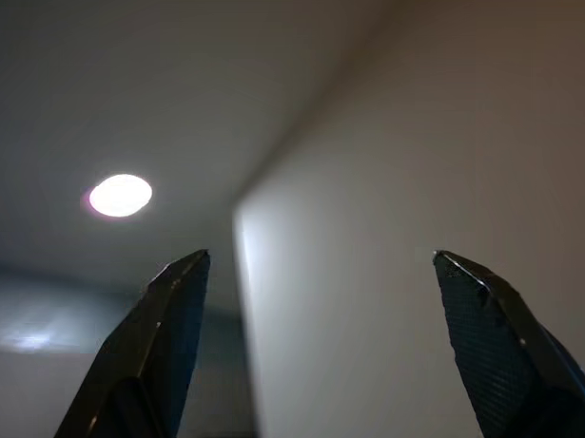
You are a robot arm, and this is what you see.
### How far do you reckon the spot at <159, 347> is from the spot at <478, 305> (metres)?
0.067m

### How far do you reckon the spot at <448, 276> is from the spot at <531, 362> (metres)?
0.034m

### How far do you reckon the spot at <133, 330> is from the spot at <171, 351> (metres)?
0.009m

### Depth reading at the spot at <478, 305> (metres)?
0.084m

### Tell me how far into the scene the spot at <531, 362> sits, measured from the camera. Answer in metres.
0.067m

### How far is the spot at <171, 351> from me, looking through this camera (metres)?
0.075m

### Quick one: depth of the spot at <133, 330> (metres)?
0.072m

### How far away from the viewer does the spot at <448, 276> sit (metres)?
0.099m

